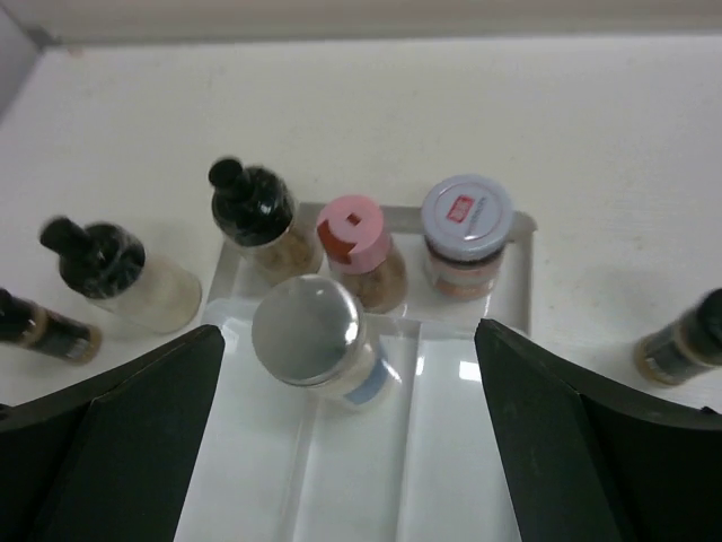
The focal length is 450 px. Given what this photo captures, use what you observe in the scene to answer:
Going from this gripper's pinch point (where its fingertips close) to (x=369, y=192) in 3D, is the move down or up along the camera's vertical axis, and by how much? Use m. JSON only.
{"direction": "up", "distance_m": 0.100}

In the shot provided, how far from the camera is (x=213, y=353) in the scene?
0.140 meters

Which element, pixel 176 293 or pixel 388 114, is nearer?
pixel 176 293

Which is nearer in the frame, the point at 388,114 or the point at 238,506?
the point at 238,506

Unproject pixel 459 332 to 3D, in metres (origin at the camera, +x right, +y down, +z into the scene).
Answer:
(0.076, 0.045, 0.351)

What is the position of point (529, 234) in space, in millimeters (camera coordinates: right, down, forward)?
(145, -36, 387)

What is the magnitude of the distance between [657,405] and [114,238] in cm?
34.8

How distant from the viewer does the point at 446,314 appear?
372 millimetres

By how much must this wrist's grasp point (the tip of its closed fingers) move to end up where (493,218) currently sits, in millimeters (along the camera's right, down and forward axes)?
(92, -57, 146)

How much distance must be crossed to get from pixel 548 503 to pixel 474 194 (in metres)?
0.240

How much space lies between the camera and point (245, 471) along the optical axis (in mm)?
353

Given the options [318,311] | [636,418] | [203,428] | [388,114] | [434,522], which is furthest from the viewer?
[388,114]

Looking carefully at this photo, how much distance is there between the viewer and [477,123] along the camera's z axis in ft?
1.467

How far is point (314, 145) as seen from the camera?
0.473 m

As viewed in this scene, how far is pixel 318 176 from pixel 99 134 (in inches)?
11.80

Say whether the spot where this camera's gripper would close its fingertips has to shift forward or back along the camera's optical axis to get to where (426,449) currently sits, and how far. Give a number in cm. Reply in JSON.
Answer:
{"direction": "forward", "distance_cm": 18.5}

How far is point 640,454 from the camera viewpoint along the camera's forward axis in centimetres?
6.0

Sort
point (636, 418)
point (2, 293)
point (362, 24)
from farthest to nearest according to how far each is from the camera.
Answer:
point (362, 24) > point (2, 293) > point (636, 418)

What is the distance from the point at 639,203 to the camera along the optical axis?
1.259ft

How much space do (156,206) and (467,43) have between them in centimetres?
38.8

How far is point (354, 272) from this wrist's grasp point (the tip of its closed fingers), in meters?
0.168

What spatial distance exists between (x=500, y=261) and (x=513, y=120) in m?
0.192

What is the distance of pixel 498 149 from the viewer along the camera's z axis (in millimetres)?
431

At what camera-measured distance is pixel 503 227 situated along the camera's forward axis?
0.957 ft

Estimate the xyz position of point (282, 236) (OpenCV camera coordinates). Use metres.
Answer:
(-0.060, -0.029, 0.333)

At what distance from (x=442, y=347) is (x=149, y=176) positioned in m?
0.375

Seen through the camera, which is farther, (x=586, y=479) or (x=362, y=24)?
(x=362, y=24)
